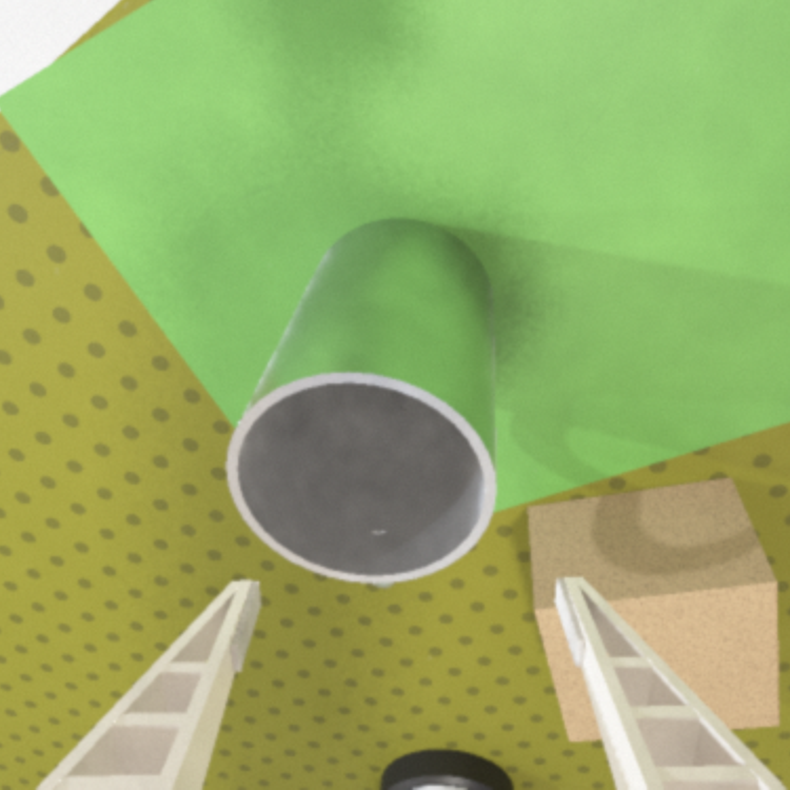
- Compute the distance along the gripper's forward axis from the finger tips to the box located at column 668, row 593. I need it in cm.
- approximately 12.1 cm
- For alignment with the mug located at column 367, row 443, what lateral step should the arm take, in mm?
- left by 15 mm
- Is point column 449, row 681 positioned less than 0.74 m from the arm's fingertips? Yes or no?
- yes
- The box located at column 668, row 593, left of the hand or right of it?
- right
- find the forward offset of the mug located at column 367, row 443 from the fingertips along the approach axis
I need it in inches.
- approximately 5.2 in
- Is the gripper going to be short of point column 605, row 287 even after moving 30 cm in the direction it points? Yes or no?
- no
